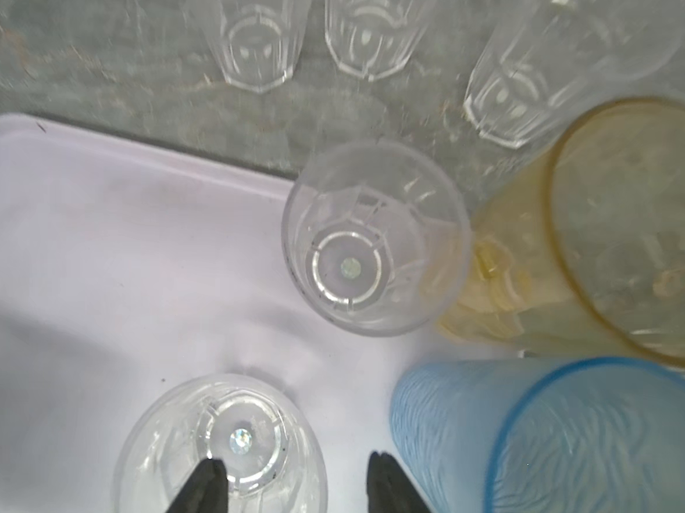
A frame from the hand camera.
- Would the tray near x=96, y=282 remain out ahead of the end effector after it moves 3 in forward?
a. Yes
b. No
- a
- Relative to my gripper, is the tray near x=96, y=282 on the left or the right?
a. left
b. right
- a
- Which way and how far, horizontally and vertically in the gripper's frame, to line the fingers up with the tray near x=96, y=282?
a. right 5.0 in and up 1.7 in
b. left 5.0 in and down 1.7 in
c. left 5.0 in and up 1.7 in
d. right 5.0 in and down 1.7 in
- b
